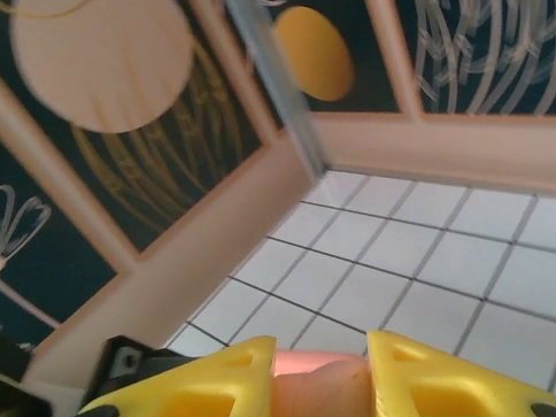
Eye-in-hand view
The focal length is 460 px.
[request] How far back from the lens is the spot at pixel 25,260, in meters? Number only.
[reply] 0.642
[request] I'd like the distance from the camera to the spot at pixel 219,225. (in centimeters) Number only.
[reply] 84.3
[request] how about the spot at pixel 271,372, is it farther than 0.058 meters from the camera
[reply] Yes.
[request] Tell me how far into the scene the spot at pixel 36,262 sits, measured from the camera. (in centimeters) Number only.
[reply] 65.1
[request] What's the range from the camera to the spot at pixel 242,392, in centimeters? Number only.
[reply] 6.9
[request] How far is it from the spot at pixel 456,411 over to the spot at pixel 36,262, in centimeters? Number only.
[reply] 68.4
